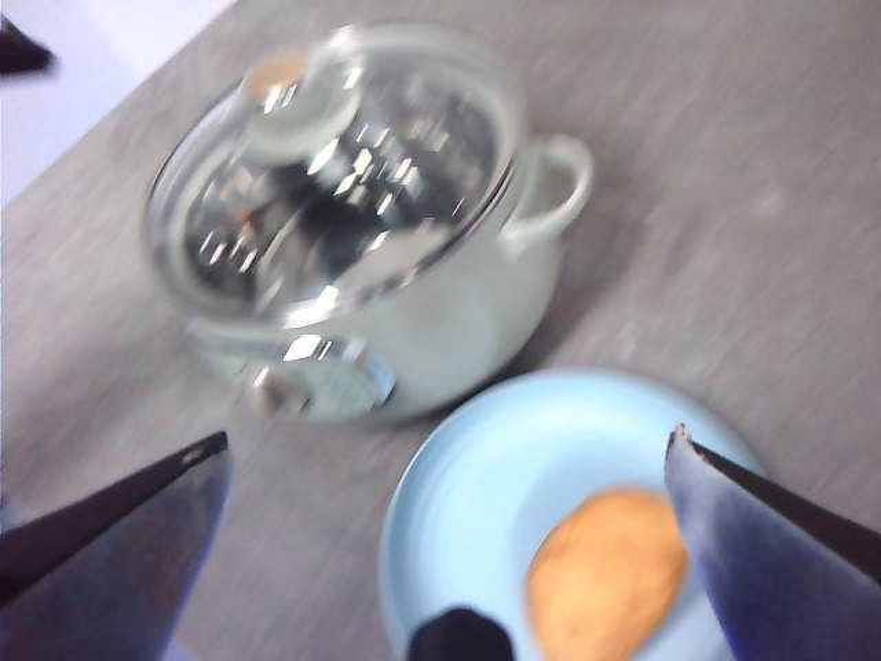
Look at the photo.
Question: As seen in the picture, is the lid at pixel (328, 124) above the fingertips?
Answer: yes

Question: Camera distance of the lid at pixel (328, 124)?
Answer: approximately 34.0 centimetres

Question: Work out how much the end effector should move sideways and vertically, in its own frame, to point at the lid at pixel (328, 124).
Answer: 6.7 centimetres left, then 5.4 centimetres up

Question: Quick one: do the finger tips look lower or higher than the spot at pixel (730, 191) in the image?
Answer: lower

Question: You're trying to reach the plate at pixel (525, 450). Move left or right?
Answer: right

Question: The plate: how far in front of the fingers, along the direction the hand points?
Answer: approximately 20.3 centimetres

